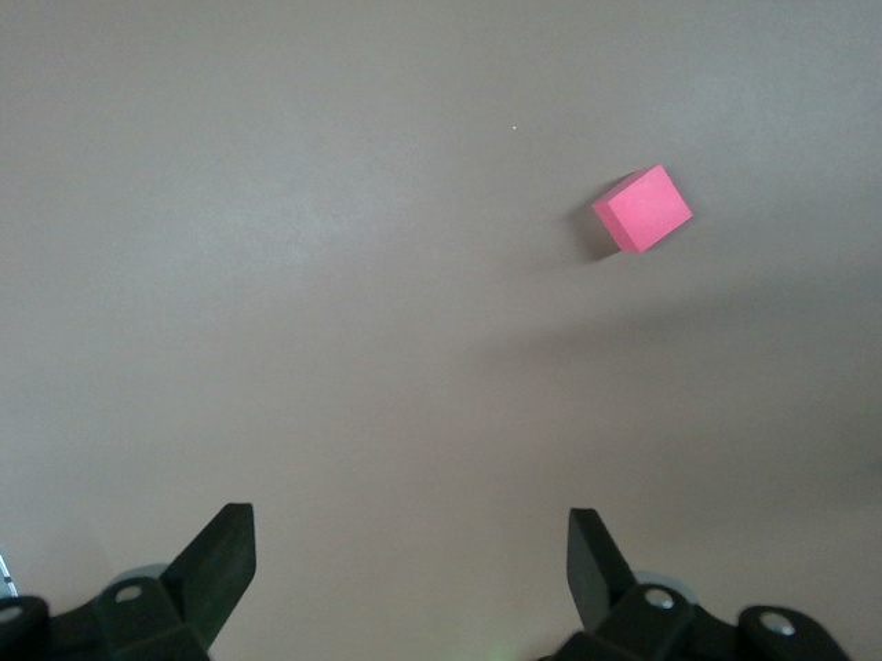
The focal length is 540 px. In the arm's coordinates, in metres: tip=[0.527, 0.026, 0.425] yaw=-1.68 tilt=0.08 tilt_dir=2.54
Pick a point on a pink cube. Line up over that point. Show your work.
Pink cube: pixel (644, 207)
Spot straight below the gripper: (451, 329)
Error right in the picture ≈ 0.186 m
Error up in the picture ≈ 0.123 m
Picture right, in the arm's axes = (cos(yaw), sin(yaw)) = (cos(-1.68), sin(-1.68)) = (-0.109, -0.994)
Picture up, in the arm's axes = (-sin(yaw), cos(yaw)) = (0.994, -0.109)
Move = error right · picture right + error up · picture up = 0.186 · (-0.109, -0.994) + 0.123 · (0.994, -0.109) = (0.102, -0.198) m
New position = tip + move = (0.527, 0.026) + (0.102, -0.198) = (0.629, -0.172) m
Distance to move = √(0.102² + (-0.198)²) = 0.223 m
Lined up to begin with (within 0.02 m)? 0.223 ≥ 0.02, so no
